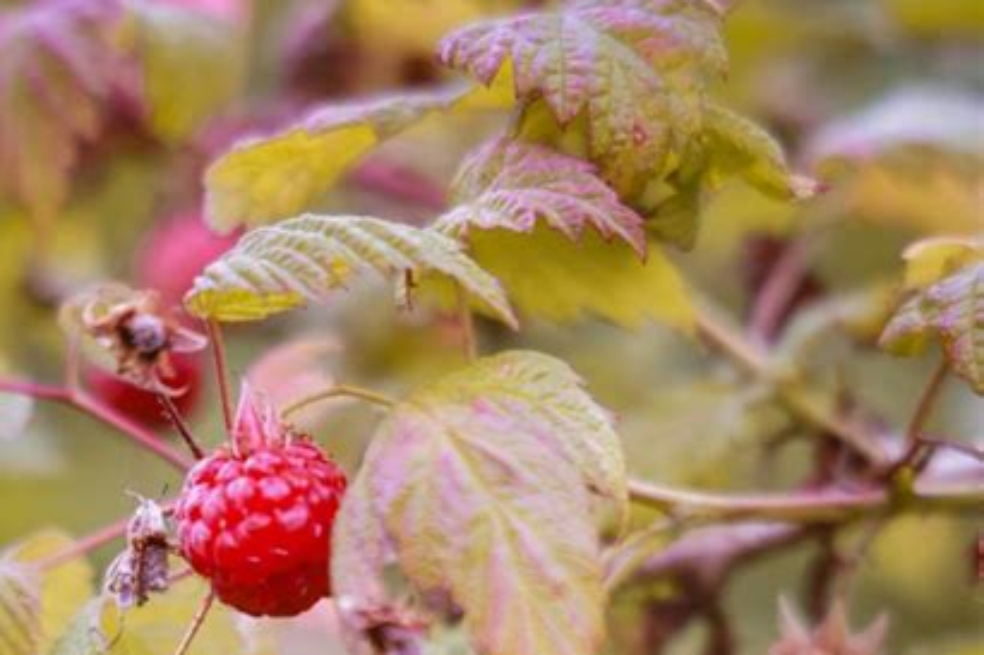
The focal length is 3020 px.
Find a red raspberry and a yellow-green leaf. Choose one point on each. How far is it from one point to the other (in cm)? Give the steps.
Red raspberry: pixel (262, 524), depth ≈ 32.4 cm
Yellow-green leaf: pixel (330, 267), depth ≈ 32.3 cm
Gap across the image ≈ 2.9 cm
Depth gap = 32.4 - 32.3 = 0.1 cm
Total distance = √(gap across the image² + depth gap²) = √(2.9² + 0.1²) = 2.9 cm
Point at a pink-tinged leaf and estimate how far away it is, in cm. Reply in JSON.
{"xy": [75, 82], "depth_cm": 48.6}
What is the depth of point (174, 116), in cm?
49.7
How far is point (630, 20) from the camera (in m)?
0.353
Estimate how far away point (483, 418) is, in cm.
32.0
